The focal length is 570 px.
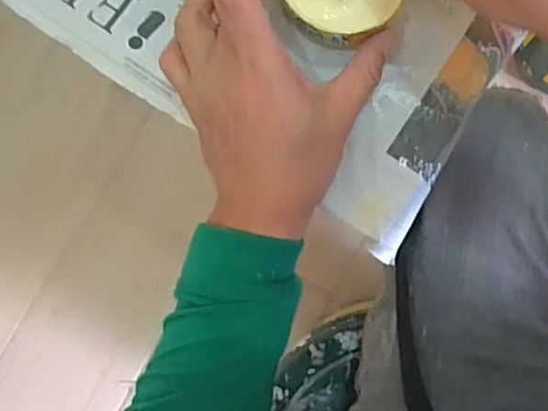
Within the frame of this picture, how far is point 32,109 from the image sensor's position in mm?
895

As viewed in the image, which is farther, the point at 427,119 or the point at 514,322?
the point at 514,322

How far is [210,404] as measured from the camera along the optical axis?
0.339 meters

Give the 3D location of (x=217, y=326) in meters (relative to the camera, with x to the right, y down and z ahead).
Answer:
(-0.028, 0.063, 0.335)

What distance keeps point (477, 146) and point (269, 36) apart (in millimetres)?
259

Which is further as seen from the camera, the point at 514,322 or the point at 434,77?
the point at 514,322

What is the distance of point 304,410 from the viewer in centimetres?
59.4

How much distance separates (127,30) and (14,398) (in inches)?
29.25

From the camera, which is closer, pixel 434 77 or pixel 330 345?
pixel 434 77

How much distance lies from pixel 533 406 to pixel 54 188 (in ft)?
2.472

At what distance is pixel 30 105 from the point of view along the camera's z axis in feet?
2.940

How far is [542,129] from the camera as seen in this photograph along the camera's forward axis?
1.612ft

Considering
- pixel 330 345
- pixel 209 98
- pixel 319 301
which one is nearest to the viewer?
pixel 209 98

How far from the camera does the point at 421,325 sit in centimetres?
47.0

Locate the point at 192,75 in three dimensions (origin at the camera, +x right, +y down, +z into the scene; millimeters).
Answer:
(-47, -78, 339)

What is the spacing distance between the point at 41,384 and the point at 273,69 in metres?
0.807

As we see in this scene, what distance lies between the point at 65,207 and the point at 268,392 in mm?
673

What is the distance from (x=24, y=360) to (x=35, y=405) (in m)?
0.068

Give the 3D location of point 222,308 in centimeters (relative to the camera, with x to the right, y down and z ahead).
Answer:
(-2.6, 5.4, 33.4)

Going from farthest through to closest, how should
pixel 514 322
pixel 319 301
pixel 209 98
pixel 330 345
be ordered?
pixel 319 301, pixel 330 345, pixel 514 322, pixel 209 98

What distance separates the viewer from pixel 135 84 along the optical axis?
1.285 feet

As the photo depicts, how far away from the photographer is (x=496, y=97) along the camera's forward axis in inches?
19.55

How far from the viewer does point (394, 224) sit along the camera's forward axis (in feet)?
1.200
